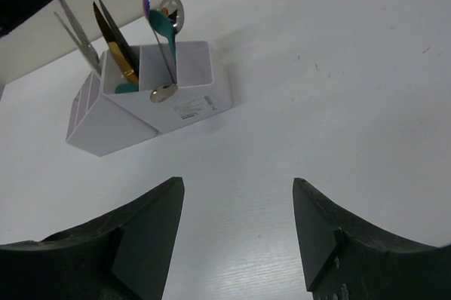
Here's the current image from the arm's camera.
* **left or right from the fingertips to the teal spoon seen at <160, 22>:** left
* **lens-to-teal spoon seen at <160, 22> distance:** 437 mm
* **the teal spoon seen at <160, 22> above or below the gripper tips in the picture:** above
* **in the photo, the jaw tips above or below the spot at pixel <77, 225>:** above
